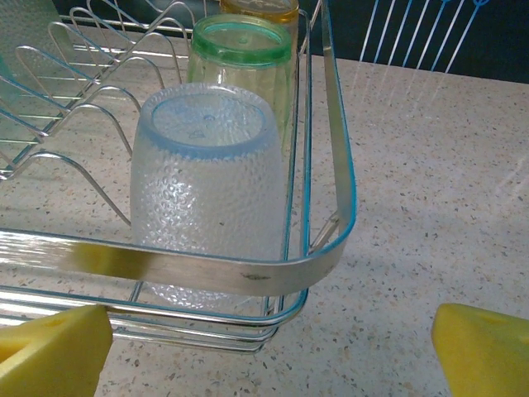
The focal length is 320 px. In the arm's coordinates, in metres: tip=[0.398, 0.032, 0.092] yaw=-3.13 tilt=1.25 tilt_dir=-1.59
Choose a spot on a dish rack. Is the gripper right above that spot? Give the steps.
Dish rack: pixel (37, 258)
Spot straight below the gripper: below the image
Offset right in the image: about -0.063 m
Offset up in the image: about 0.008 m
Image right, in the arm's axes = (cos(yaw), sin(yaw)) = (cos(-3.13), sin(-3.13)) = (-1.000, -0.012)
Image up, in the arm's axes = (-sin(yaw), cos(yaw)) = (0.012, -1.000)
Move = offset right * image right + offset up * image up = -0.063 * (-1.000, -0.012) + 0.008 * (0.012, -1.000) = (0.063, -0.007) m
New position = tip + move = (0.398, 0.032) + (0.063, -0.007) = (0.461, 0.025) m
Length of the move = sqrt(0.063^2 + (-0.007)^2) = 0.063 m
Lined up (within 0.02 m)? 0.063 >= 0.02, so no
